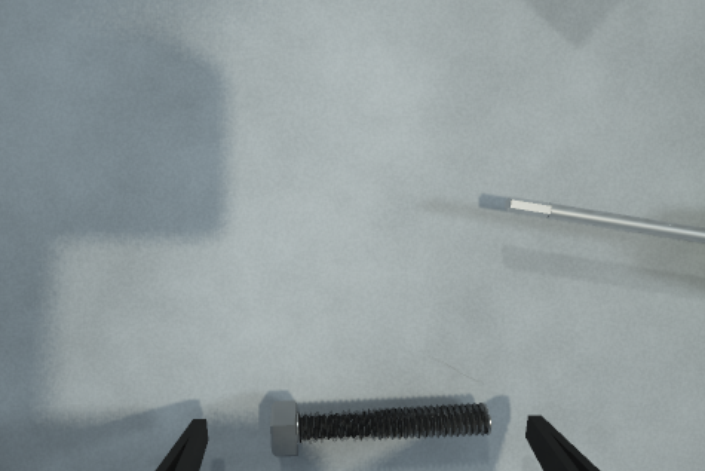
Work out how much the end effector should move sideways and vertically to point at point column 94, row 229.

left: 72mm, then up: 44mm

From the jaws, how far left or right is the bolt at column 374, row 424?

right: 2mm

